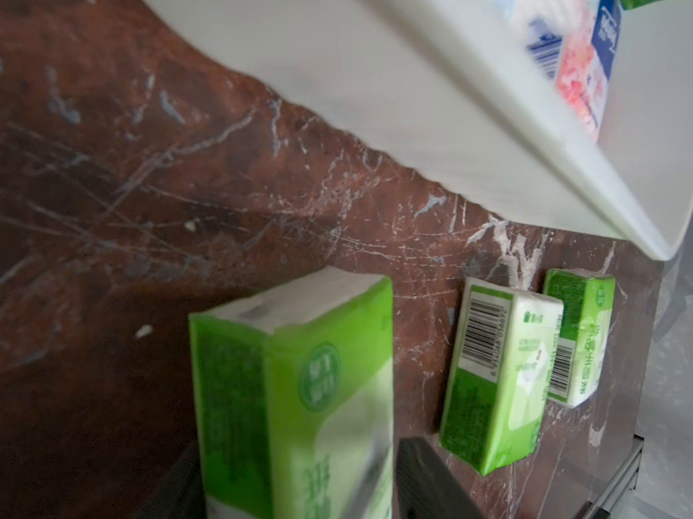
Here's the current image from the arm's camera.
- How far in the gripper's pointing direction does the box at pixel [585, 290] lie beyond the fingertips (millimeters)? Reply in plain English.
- Only counting the approach direction, the box at pixel [585, 290] is forward of the fingertip plane by 115 mm.
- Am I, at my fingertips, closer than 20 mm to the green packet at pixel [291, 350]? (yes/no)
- No
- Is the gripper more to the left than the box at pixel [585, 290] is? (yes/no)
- Yes
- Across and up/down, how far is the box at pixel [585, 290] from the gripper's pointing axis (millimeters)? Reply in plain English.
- In gripper coordinates, pointing the fingers straight at the box at pixel [585, 290] calls for a shift of 162 mm to the right and 24 mm down.
